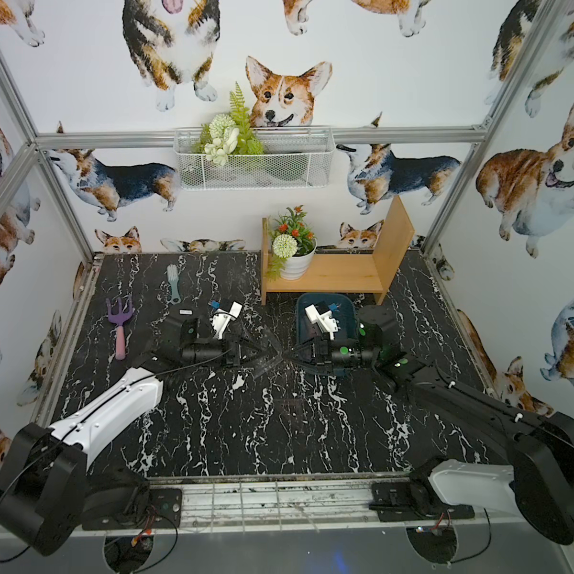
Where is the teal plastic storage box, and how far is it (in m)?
(341, 304), 1.019 m
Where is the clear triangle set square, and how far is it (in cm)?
(282, 358), 98.1 cm
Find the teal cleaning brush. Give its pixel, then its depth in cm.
(172, 272), 117.4 cm
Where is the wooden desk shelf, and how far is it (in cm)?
(376, 272), 109.1 cm
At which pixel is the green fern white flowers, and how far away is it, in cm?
(225, 136), 80.4 cm
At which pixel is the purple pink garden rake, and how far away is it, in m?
(121, 317), 1.071 m
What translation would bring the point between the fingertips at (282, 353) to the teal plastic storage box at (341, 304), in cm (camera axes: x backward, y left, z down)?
-26.8, -19.6, -8.7
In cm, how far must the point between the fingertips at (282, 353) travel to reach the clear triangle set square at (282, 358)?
24.0
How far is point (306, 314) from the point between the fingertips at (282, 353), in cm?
9.9
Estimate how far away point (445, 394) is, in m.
0.547
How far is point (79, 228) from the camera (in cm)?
116.2
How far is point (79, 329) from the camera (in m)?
1.060
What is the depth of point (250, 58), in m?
0.828
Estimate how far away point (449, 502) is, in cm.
62.4
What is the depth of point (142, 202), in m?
1.119
